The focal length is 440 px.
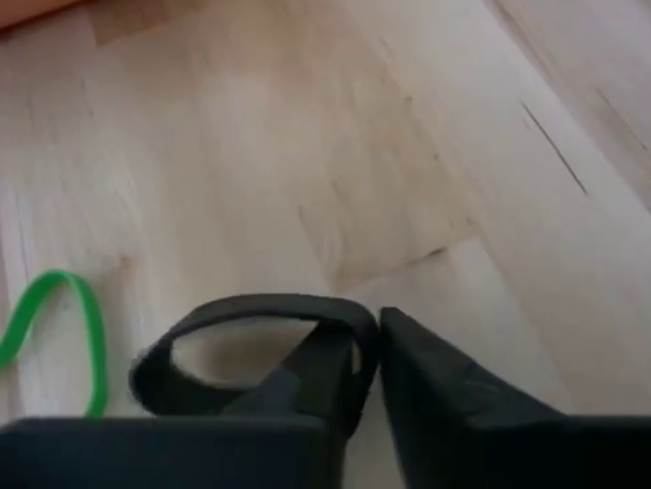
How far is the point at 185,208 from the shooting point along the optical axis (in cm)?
13.2

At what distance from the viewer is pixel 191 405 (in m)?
0.108

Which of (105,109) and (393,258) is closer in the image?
(393,258)

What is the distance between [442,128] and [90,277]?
0.114 m

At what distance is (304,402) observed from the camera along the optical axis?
0.061m

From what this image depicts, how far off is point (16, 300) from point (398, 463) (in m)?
0.114

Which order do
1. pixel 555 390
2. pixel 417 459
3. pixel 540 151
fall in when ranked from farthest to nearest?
1. pixel 540 151
2. pixel 555 390
3. pixel 417 459

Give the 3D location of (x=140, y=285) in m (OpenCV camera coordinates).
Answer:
(-0.052, 0.012, 0.124)

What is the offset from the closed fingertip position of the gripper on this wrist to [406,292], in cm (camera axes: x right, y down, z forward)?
(1.1, -0.7, 0.8)

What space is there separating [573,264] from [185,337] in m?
0.105

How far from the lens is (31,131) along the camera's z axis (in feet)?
0.488

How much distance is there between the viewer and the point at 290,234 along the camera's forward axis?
126 mm

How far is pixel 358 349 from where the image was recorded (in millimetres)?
101

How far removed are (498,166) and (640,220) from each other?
0.041 m

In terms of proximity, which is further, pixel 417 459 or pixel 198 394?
pixel 198 394

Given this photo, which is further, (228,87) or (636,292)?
(228,87)

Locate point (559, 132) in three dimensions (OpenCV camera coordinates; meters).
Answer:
(0.071, -0.034, 0.133)

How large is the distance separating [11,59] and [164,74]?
62 mm

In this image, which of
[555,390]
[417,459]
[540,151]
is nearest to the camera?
[417,459]

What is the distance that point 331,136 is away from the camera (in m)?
0.138

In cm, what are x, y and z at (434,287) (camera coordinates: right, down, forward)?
(2.9, 1.1, 11.7)

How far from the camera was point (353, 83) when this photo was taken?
5.74 inches

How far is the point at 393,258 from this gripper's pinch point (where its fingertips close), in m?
0.022

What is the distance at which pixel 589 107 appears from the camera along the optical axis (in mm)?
135

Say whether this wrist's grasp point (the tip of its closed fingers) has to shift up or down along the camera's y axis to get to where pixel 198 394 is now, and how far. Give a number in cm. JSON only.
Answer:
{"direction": "down", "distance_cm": 1.8}

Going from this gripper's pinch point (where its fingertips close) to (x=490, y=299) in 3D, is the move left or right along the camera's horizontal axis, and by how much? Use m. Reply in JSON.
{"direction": "right", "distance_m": 0.033}

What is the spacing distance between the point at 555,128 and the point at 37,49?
18.4cm
